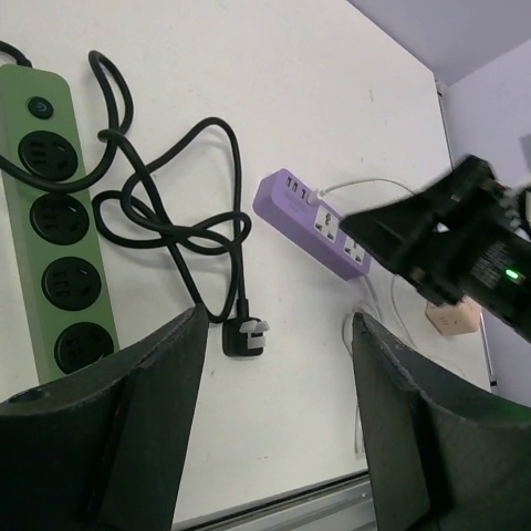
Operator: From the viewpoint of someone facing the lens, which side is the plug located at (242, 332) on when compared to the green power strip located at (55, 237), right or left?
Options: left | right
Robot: left
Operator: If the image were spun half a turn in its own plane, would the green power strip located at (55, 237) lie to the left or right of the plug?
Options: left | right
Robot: right
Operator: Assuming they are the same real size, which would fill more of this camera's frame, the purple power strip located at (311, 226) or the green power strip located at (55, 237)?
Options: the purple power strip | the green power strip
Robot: the green power strip
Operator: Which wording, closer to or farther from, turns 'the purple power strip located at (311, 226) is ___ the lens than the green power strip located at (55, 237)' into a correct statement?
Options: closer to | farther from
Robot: farther from
